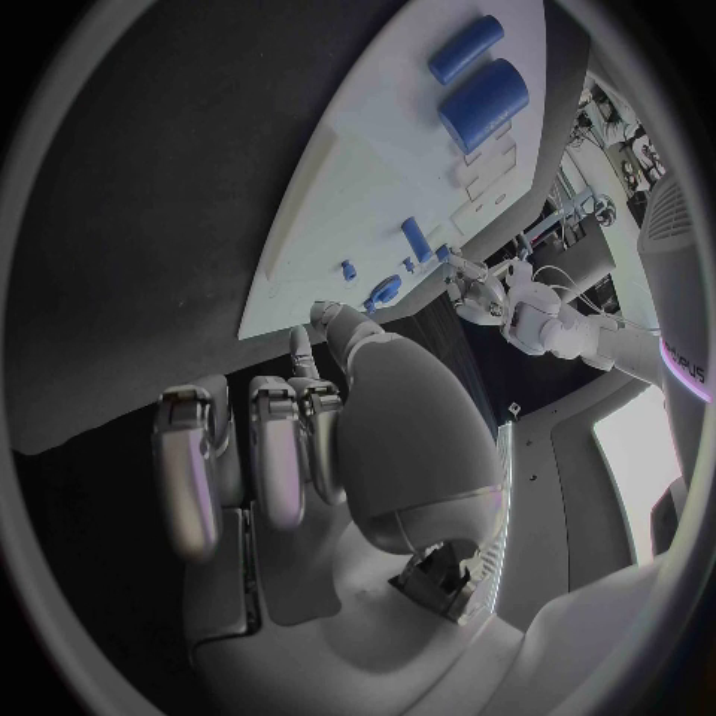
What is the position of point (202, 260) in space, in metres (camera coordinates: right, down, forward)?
(-0.110, -0.057, 0.116)

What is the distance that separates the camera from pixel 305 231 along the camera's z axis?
0.13 meters

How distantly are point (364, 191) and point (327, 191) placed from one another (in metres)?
0.03

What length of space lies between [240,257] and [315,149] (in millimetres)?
89

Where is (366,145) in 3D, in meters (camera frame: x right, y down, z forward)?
(0.008, -0.100, 0.093)

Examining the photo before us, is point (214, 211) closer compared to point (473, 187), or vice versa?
point (214, 211)

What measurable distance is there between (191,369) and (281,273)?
18.6 centimetres

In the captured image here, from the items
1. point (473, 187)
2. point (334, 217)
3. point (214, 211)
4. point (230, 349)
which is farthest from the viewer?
point (230, 349)

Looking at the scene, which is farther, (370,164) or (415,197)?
(415,197)

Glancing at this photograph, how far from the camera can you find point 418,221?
0.623 feet

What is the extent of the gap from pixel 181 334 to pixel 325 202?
0.17m

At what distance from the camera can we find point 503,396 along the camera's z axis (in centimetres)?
249.3

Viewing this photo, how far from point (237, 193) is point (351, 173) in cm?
7.0

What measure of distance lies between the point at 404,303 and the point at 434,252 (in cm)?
27.0

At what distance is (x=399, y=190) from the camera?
5.48 inches

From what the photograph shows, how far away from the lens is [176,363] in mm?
187

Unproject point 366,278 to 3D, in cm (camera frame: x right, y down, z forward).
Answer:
(1.9, -9.1, 28.0)

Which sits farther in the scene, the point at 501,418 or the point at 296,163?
the point at 501,418

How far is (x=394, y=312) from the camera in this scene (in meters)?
0.60

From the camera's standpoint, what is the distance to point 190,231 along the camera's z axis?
0.304 ft

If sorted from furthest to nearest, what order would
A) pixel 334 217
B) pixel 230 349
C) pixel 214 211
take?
1. pixel 230 349
2. pixel 334 217
3. pixel 214 211

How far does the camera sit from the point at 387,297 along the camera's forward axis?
0.34m

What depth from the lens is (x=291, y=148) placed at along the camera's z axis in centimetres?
9.0
